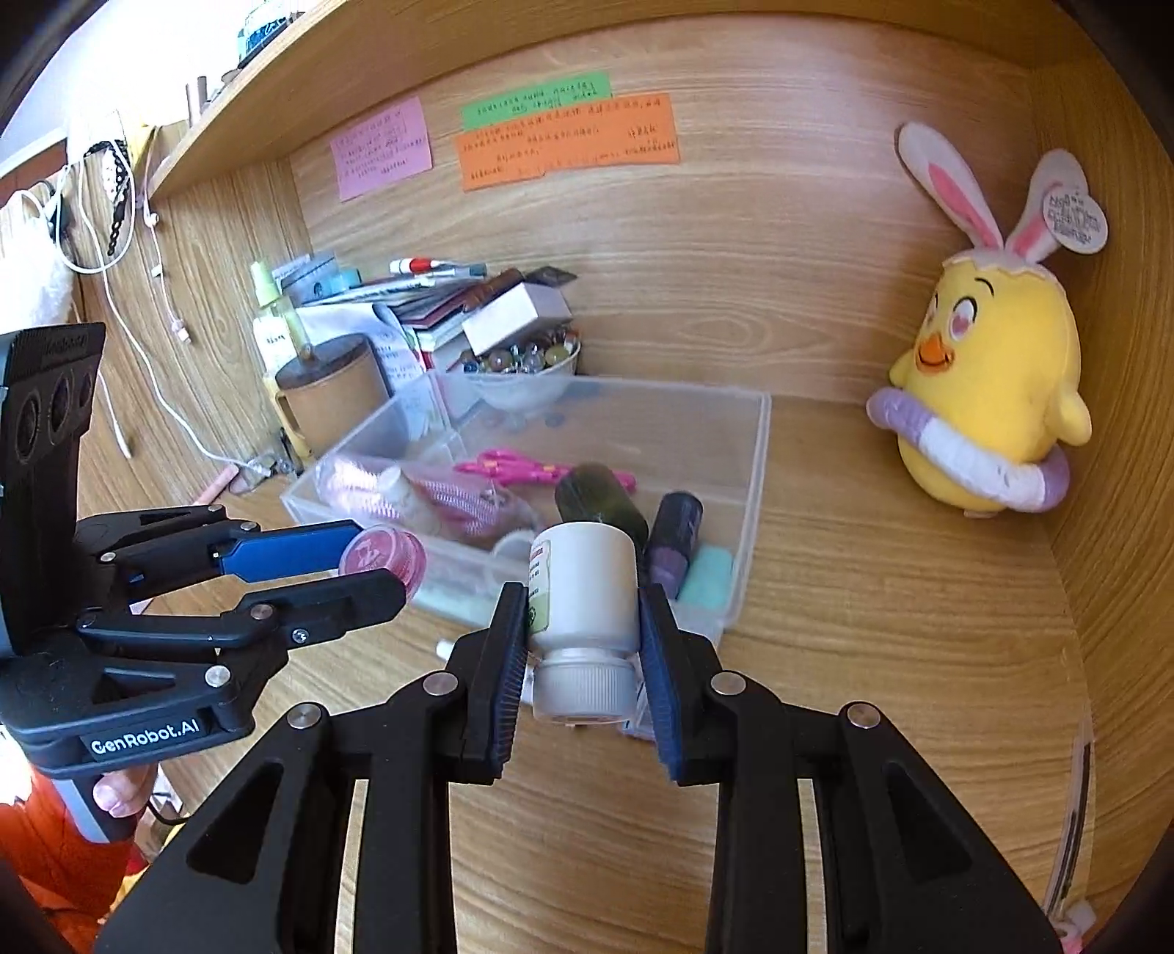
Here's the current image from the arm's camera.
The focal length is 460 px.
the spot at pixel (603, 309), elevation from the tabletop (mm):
74
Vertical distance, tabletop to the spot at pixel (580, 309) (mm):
75
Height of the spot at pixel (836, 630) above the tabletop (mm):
0
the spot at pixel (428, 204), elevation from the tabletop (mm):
206
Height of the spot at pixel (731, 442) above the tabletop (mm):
38
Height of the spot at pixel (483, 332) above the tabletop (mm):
83
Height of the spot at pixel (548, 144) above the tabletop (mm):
238
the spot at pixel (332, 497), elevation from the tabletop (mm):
83
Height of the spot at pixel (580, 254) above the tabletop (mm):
128
